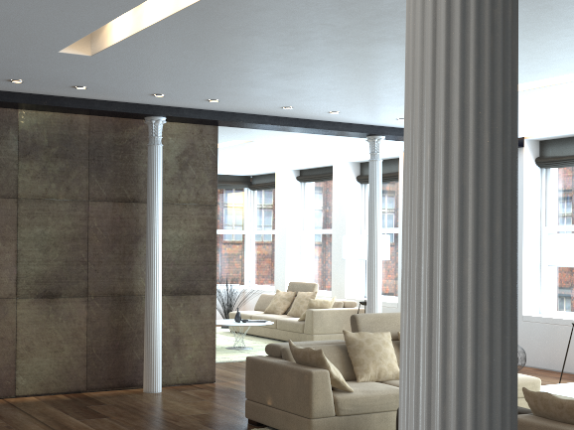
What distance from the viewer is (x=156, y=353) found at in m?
9.11

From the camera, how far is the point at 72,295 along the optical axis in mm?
8943

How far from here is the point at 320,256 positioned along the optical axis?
16.3 metres

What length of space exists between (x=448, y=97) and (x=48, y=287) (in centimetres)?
803

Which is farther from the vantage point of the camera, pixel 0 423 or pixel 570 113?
pixel 570 113

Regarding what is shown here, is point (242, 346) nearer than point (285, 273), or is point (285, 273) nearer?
point (242, 346)

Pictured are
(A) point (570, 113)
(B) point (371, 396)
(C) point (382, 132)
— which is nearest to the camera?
(B) point (371, 396)

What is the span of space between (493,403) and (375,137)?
963 centimetres

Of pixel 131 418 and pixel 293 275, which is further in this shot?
pixel 293 275

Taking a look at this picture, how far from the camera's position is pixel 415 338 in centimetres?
129

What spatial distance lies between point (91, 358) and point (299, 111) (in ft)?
11.2

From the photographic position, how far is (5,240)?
8.57 metres

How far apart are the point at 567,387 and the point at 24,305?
546 cm

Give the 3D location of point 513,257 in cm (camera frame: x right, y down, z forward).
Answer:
(33, 6, 131)

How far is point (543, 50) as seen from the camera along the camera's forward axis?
260 inches

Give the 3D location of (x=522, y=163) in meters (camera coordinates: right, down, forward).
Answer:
(3.10, -0.68, 12.00)

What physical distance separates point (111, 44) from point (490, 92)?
17.7 ft

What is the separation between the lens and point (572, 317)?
38.3ft

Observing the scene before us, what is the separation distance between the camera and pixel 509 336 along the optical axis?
1285 millimetres

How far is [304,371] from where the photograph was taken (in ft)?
22.7

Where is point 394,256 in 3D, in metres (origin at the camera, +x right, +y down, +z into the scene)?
(1.75, 0.69, 14.60)

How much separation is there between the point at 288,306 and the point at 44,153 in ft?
22.4

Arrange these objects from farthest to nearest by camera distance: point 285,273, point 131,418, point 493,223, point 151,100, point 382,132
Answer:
point 285,273 → point 382,132 → point 151,100 → point 131,418 → point 493,223
